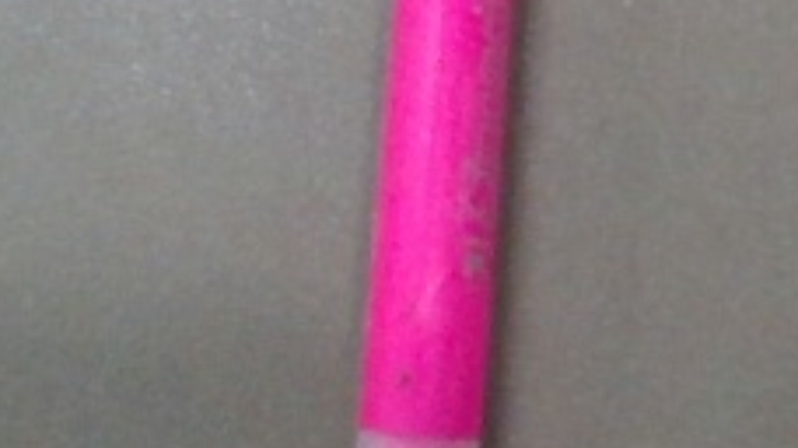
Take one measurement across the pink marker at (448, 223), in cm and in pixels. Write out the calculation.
True size ≈ 1.6 cm
Opposite edges: (372, 217), (501, 228)
Size in the image = √((501 - 372)² + (228 - 217)²) = 129 px
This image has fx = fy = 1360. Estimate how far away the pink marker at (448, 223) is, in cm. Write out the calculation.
Distance from the camera = focal length · true size / size in the image = 1360 · 1.6 / 129 = 16.9 cm
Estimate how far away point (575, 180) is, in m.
0.175
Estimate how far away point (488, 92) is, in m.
0.170
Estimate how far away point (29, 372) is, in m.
0.182
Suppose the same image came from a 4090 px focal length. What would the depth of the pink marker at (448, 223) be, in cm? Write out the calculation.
Distance from the camera = focal length · true size / size in the image = 4090 · 1.6 / 129 = 50.7 cm
